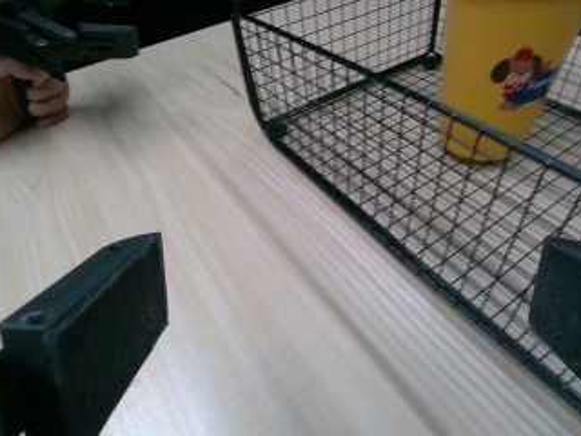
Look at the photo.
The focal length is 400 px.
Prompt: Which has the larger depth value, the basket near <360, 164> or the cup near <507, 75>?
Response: The basket

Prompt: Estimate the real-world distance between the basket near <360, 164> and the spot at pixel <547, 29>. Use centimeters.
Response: 13.8 cm

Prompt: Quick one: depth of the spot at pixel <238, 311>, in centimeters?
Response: 22.1 cm

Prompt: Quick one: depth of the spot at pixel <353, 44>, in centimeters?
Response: 44.5 cm

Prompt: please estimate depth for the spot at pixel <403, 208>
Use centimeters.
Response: 25.6 cm

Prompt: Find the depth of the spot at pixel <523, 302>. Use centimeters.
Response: 19.8 cm

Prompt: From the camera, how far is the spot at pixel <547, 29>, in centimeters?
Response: 19.6 cm

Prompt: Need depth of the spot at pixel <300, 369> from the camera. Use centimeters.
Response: 19.3 cm

